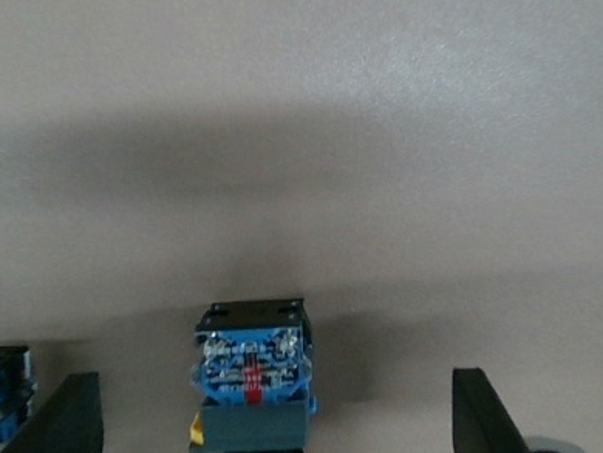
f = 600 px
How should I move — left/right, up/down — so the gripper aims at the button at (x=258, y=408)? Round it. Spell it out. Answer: left by one centimetre, down by two centimetres
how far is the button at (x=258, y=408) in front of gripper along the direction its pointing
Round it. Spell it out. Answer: two centimetres
